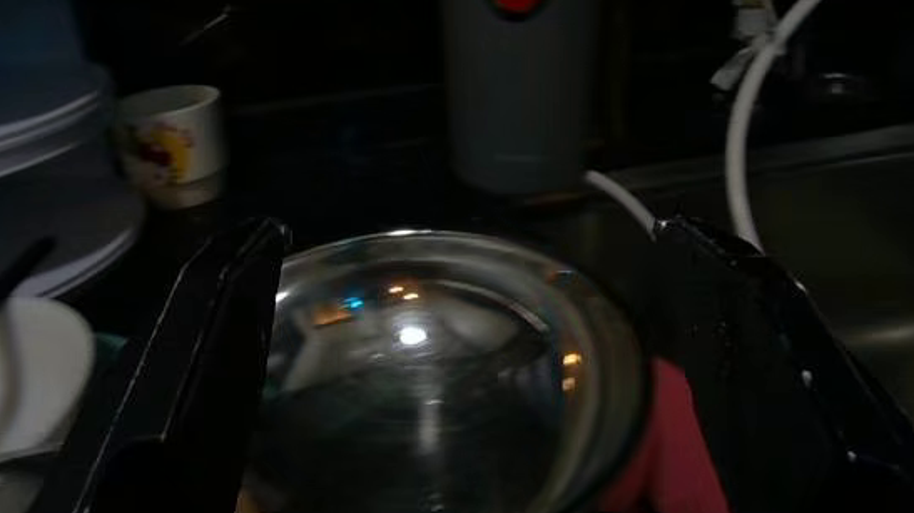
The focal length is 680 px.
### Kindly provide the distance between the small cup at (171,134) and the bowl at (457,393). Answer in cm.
32.9 cm

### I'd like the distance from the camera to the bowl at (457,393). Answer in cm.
25.3 cm

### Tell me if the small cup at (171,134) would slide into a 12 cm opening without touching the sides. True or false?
true

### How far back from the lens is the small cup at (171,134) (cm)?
49.5 cm

